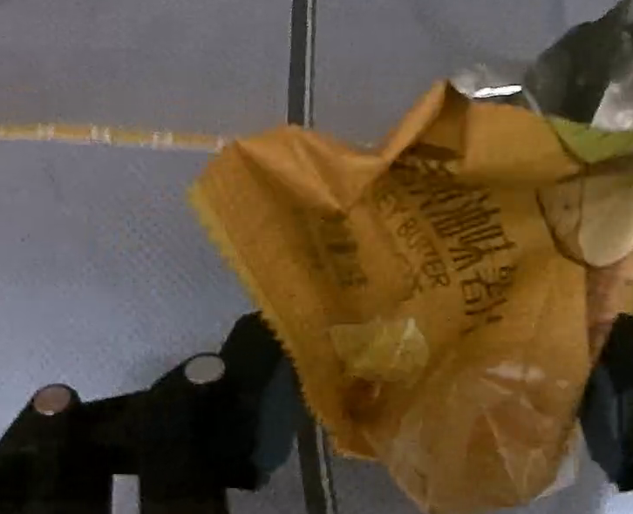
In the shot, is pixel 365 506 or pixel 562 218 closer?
pixel 562 218

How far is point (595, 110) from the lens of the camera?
7.5cm

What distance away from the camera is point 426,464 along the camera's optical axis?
0.09 m

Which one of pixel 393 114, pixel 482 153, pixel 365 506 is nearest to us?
pixel 482 153

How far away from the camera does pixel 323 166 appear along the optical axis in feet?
0.25

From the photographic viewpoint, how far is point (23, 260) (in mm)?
145

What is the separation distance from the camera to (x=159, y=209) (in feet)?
0.49

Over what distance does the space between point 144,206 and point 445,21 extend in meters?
0.12

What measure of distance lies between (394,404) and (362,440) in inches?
0.65

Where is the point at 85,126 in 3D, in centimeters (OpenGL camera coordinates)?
(-7.4, 3.6, -15.5)

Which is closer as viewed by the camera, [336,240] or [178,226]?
[336,240]

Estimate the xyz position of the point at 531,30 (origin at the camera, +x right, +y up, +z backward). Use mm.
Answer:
(76, 80, -167)

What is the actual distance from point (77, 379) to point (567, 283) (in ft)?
0.42

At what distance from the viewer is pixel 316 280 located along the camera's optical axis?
0.290 ft

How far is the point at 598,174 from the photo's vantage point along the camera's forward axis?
0.254 feet

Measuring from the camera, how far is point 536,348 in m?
0.08

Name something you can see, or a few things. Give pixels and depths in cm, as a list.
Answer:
- bed (66,29): 16.2 cm
- yellow snack bag (459,255): 8.5 cm

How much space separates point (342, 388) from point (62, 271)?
0.09m
